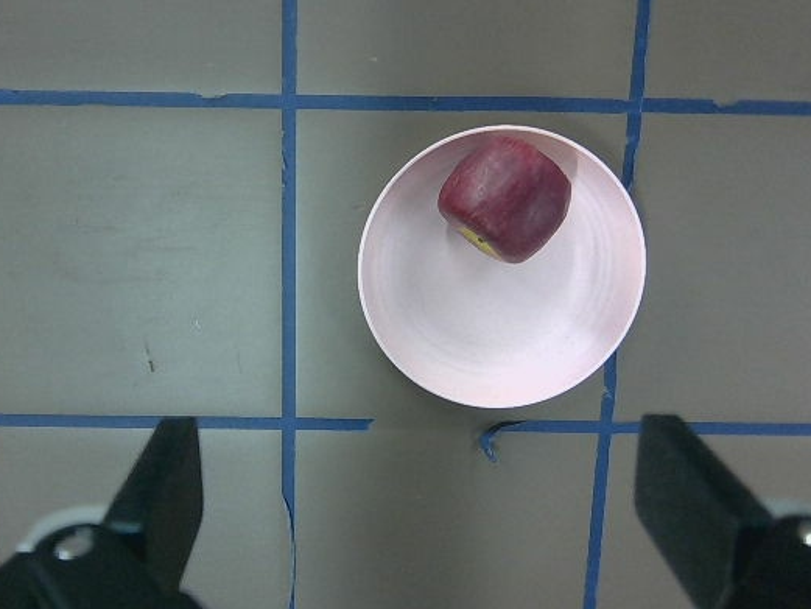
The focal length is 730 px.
Is the arm lined up on the apple, give or take 4.1 centimeters?
[A] No [B] Yes

A

